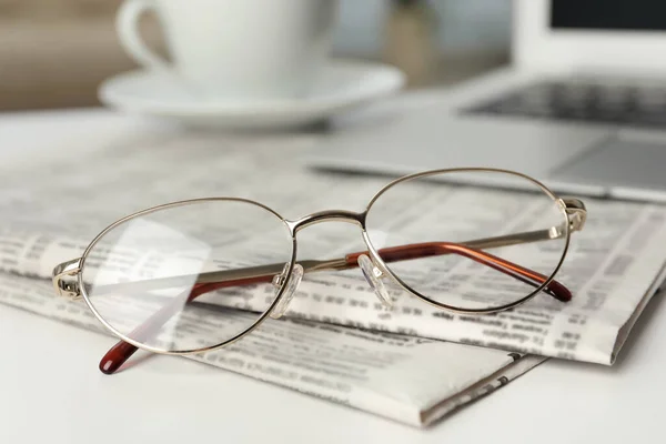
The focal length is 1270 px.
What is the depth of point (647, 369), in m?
0.30
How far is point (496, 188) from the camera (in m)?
0.41
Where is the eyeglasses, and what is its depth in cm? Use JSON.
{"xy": [266, 270], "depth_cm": 32.9}
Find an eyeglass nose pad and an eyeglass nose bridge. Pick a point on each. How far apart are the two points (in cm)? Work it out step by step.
Eyeglass nose pad: pixel (288, 290), depth ≈ 32.2 cm
Eyeglass nose bridge: pixel (326, 219), depth ≈ 33.9 cm
Difference across the image ≈ 2.1 cm
Depth difference = 33.9 − 32.2 = 1.7 cm
Total distance = √(difference across the image² + depth difference²) = √(2.1² + 1.7²) = 2.7 cm
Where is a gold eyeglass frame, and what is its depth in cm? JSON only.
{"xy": [567, 208], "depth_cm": 34.1}
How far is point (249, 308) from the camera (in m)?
0.33
